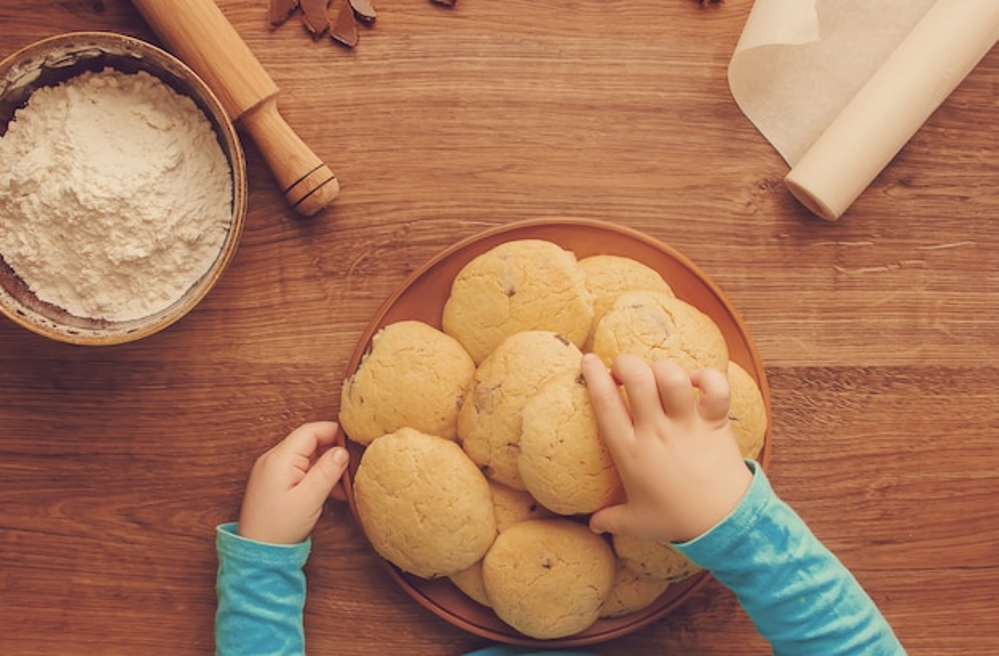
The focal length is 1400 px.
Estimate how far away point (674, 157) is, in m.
0.925
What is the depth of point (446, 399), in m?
0.838
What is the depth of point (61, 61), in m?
0.856
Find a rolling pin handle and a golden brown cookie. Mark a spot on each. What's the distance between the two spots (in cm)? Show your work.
Rolling pin handle: pixel (291, 160), depth: about 88.5 cm
Golden brown cookie: pixel (509, 398), depth: about 80.5 cm
Offset in the image plane: about 20.1 cm
Depth offset = 88.5 - 80.5 = 8.0 cm
Straight-line distance = sqrt(offset in the image plane^2 + depth offset^2) = sqrt(20.1^2 + 8.0^2) = 21.6 cm
